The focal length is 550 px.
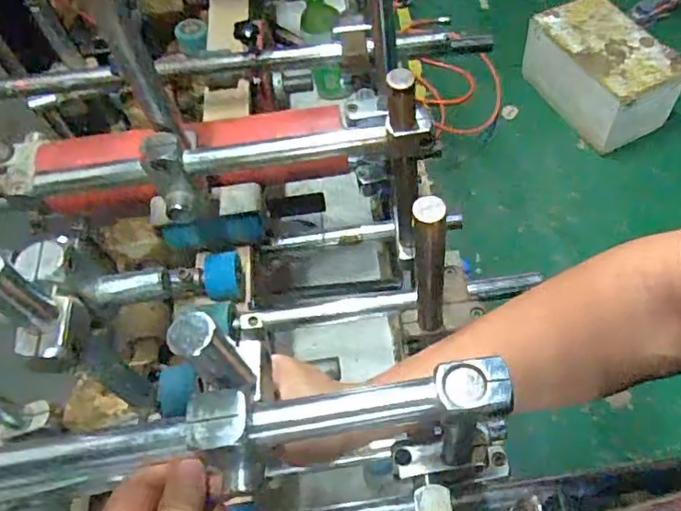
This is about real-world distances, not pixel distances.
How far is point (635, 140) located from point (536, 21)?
0.540 meters

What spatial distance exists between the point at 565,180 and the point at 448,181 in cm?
41.0

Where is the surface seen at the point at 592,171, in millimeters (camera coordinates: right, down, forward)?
(888, -298, 1841)

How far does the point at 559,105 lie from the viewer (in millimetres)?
1785

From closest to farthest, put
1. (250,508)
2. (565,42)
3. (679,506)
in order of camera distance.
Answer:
(679,506) < (250,508) < (565,42)

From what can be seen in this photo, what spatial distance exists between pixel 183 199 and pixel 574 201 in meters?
1.670

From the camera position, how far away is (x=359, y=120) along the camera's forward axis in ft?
2.167

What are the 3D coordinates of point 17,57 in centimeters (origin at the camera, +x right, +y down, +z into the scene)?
(-46.4, -28.9, 90.2)

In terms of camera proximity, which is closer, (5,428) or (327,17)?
(5,428)

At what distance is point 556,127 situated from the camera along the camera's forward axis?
1823 mm

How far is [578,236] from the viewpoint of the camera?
74.21 inches

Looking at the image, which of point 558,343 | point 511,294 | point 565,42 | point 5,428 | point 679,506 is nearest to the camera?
point 679,506

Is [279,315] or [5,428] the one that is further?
[5,428]

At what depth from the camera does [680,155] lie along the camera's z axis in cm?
183.6

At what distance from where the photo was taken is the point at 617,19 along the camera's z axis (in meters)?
1.843

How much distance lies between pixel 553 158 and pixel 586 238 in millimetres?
322

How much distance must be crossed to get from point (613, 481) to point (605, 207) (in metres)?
1.681

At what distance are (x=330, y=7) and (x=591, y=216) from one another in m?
1.330

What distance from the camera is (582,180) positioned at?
73.07 inches

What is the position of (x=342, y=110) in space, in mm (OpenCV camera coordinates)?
(6, -171, 662)

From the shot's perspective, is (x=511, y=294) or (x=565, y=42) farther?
(x=565, y=42)

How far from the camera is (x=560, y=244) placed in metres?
1.874

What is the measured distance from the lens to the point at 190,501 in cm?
35.3
